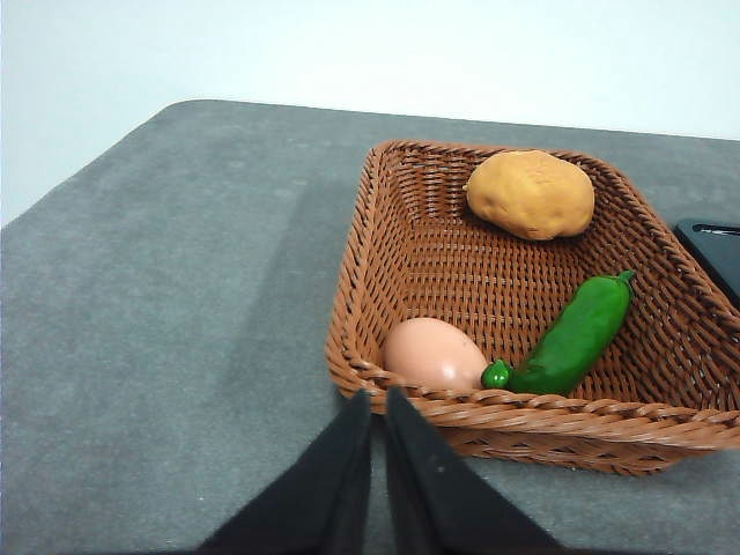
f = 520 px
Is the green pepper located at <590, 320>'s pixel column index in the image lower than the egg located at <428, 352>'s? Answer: no
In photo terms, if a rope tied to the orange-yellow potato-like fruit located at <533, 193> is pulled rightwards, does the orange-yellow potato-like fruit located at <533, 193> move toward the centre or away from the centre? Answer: away from the centre
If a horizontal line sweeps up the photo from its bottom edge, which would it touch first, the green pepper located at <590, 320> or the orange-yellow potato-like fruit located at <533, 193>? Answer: the green pepper
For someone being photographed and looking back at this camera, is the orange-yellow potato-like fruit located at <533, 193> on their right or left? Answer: left
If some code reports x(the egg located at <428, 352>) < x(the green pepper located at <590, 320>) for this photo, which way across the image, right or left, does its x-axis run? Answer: right
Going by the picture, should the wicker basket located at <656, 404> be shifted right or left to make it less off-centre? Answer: left
